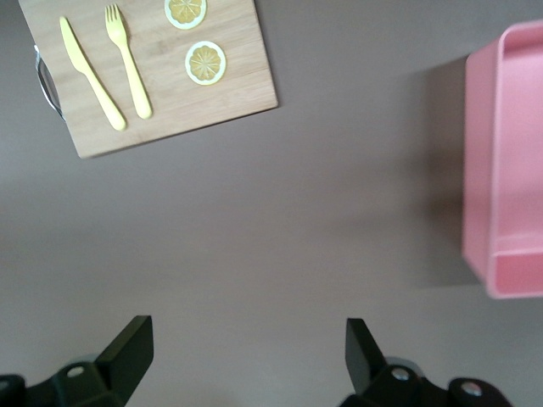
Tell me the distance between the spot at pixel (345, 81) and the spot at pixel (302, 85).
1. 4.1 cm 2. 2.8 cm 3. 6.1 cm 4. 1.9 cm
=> 3
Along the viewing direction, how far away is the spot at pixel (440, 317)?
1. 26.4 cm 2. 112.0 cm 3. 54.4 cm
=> 3
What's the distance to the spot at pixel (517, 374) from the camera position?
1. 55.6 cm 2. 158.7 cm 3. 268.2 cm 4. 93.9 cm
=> 1
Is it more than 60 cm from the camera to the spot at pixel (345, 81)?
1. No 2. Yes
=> 1
